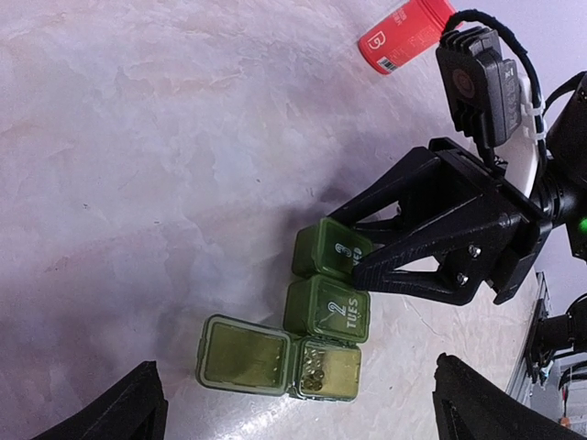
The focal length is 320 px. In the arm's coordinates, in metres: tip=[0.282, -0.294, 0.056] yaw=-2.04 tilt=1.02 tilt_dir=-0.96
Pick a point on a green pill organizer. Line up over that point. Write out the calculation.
Green pill organizer: pixel (243, 357)
Spot straight below the gripper: (250, 375)
Gap right in the image ≈ -0.003 m
Gap up in the image ≈ 0.008 m
Image right, in the arm's axes = (cos(yaw), sin(yaw)) = (cos(-2.04), sin(-2.04)) = (-0.452, -0.892)
Image up, in the arm's axes = (-sin(yaw), cos(yaw)) = (0.892, -0.452)
Move = gap right × image right + gap up × image up = -0.003 × (-0.452, -0.892) + 0.008 × (0.892, -0.452) = (0.008, -0.001) m
Goal = tip + move = (0.282, -0.294) + (0.008, -0.001) = (0.290, -0.295) m
Distance to move = √(0.008² + (-0.001)²) = 0.008 m
Lined up already (within 0.02 m)? 0.008 < 0.02, so yes
